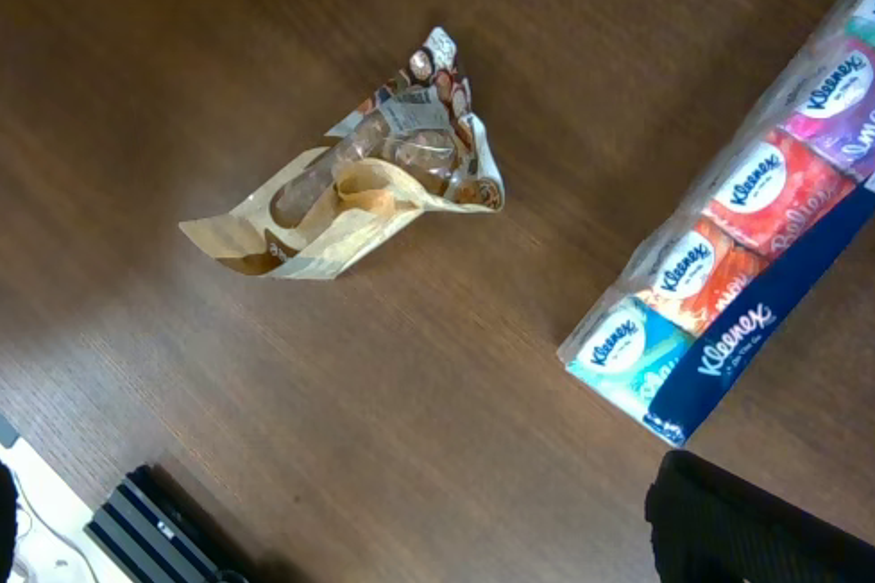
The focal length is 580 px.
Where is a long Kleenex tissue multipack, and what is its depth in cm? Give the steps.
Position in the image: (829, 147)
Endpoints: (727, 148), (846, 245)
Apparent size = √((846 - 727)² + (245 - 148)²) = 154 px
Real size ≈ 7.5 cm
Depth = focal length · real size / apparent size = 580 · 7.5 / 154 = 28.2 cm
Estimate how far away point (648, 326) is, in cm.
30.7
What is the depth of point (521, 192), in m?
0.376
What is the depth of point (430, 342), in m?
0.392
